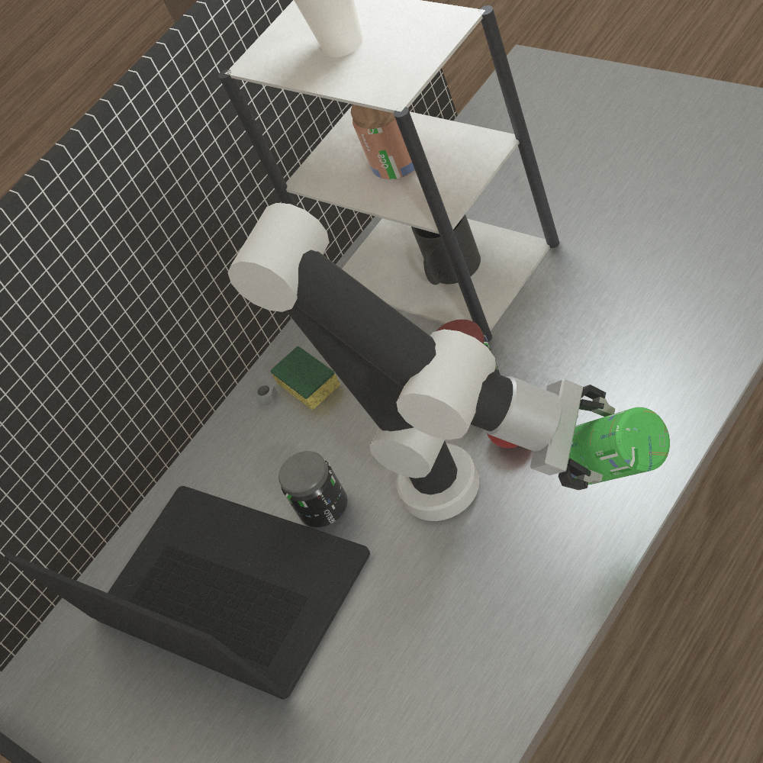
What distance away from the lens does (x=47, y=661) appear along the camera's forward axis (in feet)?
6.09

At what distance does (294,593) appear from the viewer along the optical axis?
5.841ft

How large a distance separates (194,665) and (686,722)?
1.09 m

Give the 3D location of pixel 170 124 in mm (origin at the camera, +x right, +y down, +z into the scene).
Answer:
(-348, -423, 2103)

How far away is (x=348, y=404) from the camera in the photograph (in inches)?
78.22

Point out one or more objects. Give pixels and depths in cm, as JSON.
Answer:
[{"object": "sponge", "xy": [305, 378], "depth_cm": 200.1}]

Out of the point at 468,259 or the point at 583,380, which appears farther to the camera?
the point at 468,259

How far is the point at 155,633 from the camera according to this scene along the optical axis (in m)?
1.69

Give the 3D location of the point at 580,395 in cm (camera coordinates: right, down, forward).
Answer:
(24.0, 1.7, 154.0)

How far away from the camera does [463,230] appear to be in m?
2.01

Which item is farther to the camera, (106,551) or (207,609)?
(106,551)

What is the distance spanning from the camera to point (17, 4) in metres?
5.02

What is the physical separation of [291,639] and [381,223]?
2.623 feet

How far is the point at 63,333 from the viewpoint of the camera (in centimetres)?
205.8

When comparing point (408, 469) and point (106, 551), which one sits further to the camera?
point (106, 551)

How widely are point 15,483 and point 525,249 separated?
91.1cm

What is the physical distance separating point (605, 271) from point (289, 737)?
0.86 metres

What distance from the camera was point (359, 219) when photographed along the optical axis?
257.2 cm
